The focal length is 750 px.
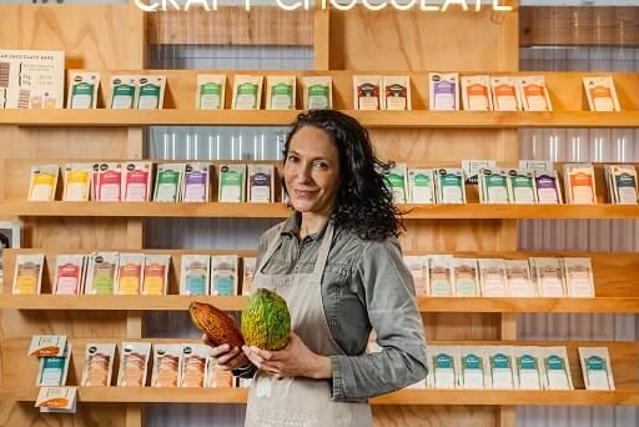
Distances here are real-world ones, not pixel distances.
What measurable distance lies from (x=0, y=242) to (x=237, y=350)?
2.25 m

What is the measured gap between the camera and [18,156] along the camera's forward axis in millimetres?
3597

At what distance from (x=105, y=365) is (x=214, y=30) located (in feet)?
5.36

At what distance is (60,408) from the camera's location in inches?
127

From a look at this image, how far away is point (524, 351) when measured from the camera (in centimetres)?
336

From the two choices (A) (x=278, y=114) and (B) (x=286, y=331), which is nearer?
(B) (x=286, y=331)

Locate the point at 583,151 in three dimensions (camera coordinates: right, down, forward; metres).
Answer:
(1.26, -0.30, 3.62)

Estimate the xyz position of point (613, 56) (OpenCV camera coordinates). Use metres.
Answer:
(1.41, -0.75, 3.63)

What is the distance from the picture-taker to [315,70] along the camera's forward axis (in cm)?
342

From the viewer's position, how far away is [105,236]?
355 centimetres

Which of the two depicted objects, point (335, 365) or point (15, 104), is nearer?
point (335, 365)

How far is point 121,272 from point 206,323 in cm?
175

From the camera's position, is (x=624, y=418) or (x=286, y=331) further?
(x=624, y=418)

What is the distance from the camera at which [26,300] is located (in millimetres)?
3286

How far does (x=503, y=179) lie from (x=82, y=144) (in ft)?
6.41

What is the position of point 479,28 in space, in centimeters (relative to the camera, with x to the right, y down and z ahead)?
(76, -88, 358)

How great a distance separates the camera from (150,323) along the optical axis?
3.57 metres

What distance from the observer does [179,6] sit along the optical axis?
3.41 m

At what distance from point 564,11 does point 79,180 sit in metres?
2.39

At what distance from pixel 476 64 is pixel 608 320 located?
1.37 m

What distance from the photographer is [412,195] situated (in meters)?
3.30
